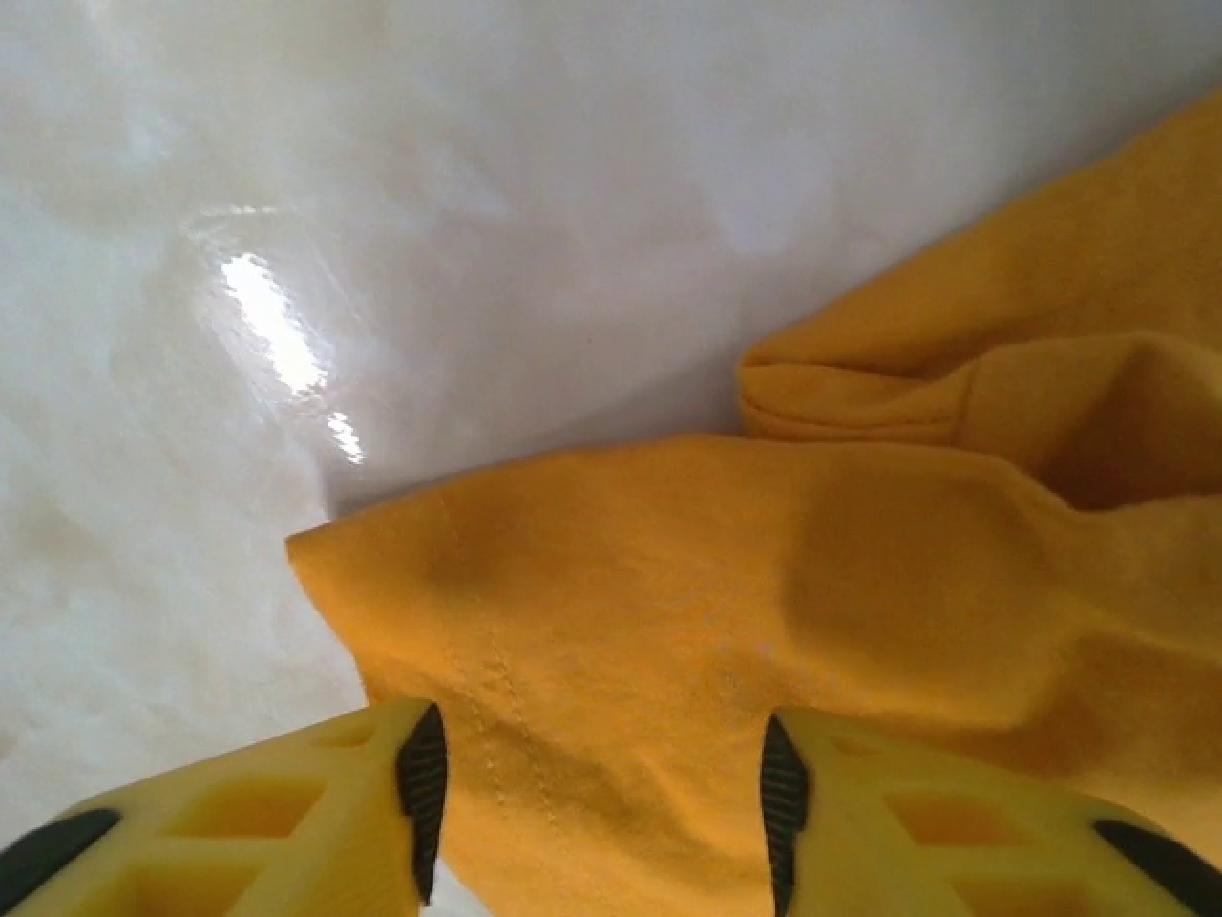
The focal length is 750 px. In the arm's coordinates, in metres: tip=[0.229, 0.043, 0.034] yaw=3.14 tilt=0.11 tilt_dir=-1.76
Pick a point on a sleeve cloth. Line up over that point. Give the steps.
Sleeve cloth: pixel (764, 575)
Where the gripper would land: (602, 664)
Error right in the picture: about 0.022 m
Error up in the picture: about 0.015 m
Picture right, in the arm's axes = (cos(yaw), sin(yaw)) = (cos(3.14), sin(3.14)) = (-1.000, 0.002)
Picture up, in the arm's axes = (-sin(yaw), cos(yaw)) = (-0.002, -1.000)
Move = error right * picture right + error up * picture up = 0.022 * (-1.000, 0.002) + 0.015 * (-0.002, -1.000) = (-0.022, -0.015) m
Goal = tip + move = (0.229, 0.043) + (-0.022, -0.015) = (0.207, 0.028) m
Length of the move = sqrt((-0.022)^2 + (-0.015)^2) = 0.027 m
Lined up already (within 0.02 m)? 0.027 >= 0.02, so no
